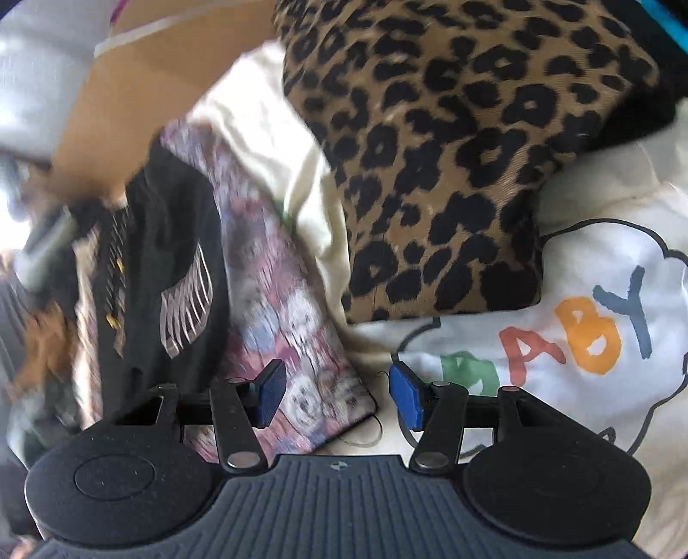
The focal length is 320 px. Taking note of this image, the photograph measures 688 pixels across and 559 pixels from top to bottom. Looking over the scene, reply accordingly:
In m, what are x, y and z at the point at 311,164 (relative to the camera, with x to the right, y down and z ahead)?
(-0.020, -0.085, 0.204)

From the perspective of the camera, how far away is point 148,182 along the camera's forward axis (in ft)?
1.12

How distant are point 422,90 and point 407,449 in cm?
17.1

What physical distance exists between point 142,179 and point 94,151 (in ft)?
1.50

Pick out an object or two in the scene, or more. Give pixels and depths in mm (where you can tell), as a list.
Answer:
- folded leopard-print garment (451, 172): 116 mm
- bear-print hem (318, 395)

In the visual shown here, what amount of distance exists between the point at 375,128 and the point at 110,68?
1.763 feet

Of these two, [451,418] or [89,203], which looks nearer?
[451,418]

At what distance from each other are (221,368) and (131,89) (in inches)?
21.00

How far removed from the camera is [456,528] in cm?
3.8

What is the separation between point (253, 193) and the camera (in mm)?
225

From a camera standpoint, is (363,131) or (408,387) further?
(363,131)

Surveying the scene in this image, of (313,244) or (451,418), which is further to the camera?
(313,244)

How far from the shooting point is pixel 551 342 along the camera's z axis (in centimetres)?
12.2

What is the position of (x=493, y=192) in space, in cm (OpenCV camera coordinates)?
(5.8, -3.7, 10.8)

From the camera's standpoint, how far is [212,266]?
24.4 cm

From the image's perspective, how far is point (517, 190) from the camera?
10.3 cm

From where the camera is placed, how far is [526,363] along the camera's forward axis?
128mm

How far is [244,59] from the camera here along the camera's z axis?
0.959 ft
